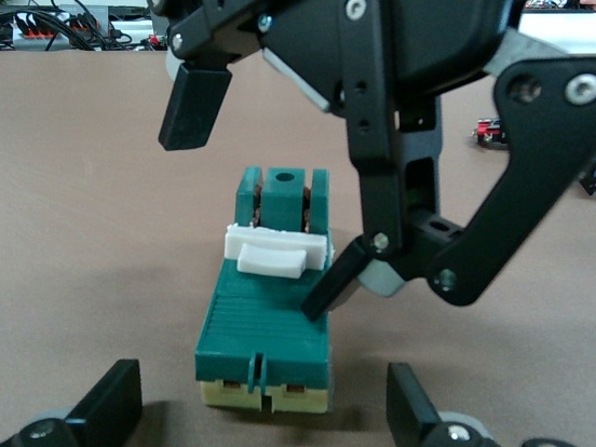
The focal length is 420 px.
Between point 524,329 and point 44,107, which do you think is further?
point 44,107

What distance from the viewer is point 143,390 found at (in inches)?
5.94

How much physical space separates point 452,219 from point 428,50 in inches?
6.78

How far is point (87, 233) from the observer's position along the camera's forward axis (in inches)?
9.29

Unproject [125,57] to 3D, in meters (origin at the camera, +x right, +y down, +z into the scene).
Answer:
(-0.262, -0.252, 0.631)

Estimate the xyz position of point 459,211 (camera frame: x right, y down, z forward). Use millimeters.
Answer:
(100, -8, 261)

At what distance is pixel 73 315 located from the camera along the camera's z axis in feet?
0.60

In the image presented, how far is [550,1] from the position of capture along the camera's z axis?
1.28 metres

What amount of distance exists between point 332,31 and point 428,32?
0.03 meters

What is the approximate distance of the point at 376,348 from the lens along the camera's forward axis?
0.17m

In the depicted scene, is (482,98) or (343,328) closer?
(343,328)

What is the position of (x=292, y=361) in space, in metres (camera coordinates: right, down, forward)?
(-0.002, 0.042, 0.128)

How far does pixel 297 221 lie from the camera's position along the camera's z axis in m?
0.18

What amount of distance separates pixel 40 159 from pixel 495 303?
33.1 centimetres

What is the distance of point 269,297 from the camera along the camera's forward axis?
0.15m

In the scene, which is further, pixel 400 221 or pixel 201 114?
pixel 201 114

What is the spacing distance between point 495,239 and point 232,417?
0.337ft

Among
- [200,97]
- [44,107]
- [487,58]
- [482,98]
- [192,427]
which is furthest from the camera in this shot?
[482,98]

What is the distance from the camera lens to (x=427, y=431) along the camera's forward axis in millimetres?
112

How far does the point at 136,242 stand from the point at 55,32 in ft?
2.13

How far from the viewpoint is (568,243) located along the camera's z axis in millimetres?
233

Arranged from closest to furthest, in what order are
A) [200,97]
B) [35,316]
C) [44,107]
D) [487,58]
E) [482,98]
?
[487,58] → [200,97] → [35,316] → [44,107] → [482,98]

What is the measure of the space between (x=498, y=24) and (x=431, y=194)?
0.05m
